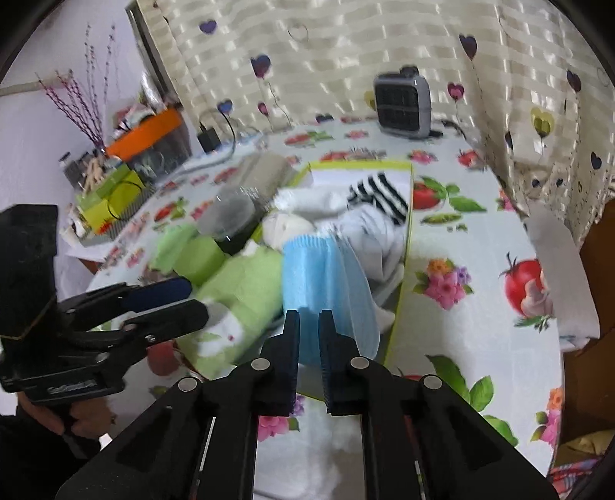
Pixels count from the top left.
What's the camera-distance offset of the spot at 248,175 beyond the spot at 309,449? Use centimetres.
In this image, the spot at 248,175 is behind the spot at 309,449 by roughly 15.5 centimetres.
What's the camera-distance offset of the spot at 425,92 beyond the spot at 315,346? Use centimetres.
In this image, the spot at 425,92 is behind the spot at 315,346 by roughly 17.9 centimetres.
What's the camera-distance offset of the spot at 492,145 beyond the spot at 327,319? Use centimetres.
In this image, the spot at 492,145 is behind the spot at 327,319 by roughly 26.6 centimetres.
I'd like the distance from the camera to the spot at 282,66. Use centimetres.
From the viewpoint of this photo, the spot at 282,66 is 43.3 centimetres away.
